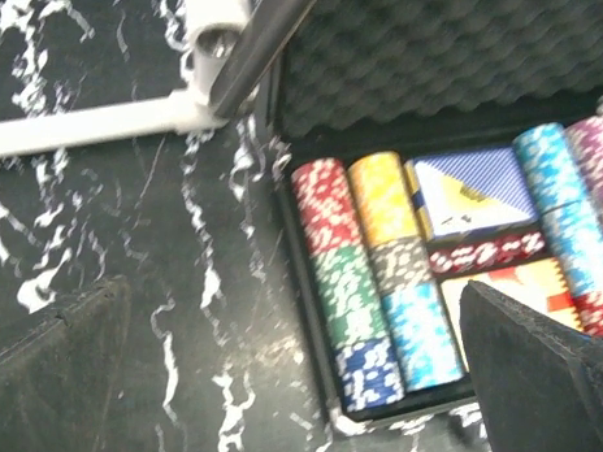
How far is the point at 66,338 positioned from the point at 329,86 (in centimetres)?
29.6

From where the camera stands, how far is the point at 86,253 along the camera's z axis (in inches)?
16.57

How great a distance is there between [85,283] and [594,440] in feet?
1.274

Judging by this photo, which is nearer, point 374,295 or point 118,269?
point 374,295

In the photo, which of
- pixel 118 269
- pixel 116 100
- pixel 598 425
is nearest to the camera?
pixel 598 425

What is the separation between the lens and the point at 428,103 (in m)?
0.430

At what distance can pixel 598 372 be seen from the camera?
3.26 inches

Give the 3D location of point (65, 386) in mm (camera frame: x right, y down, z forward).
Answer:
(-48, 33, 113)

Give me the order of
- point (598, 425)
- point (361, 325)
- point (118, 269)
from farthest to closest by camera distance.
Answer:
point (118, 269)
point (361, 325)
point (598, 425)

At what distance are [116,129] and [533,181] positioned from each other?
1.086 feet

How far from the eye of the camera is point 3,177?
0.433 meters

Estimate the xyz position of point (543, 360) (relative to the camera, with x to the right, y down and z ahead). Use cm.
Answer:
(4.3, 2.4, 9.9)

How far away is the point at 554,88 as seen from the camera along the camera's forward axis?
453mm

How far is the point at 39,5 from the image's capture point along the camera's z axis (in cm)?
48.7

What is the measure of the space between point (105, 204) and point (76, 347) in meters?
0.336

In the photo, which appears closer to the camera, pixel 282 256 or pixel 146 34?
pixel 282 256

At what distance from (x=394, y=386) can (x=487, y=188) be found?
0.568 feet

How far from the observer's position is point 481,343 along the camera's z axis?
0.430 feet

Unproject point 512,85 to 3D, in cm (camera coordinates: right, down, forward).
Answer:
(16.4, -10.9, 43.5)

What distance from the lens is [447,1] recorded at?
326mm

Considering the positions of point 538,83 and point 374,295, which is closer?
point 374,295

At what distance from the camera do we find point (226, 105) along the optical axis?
32.3cm

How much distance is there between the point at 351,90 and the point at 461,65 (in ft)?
0.265
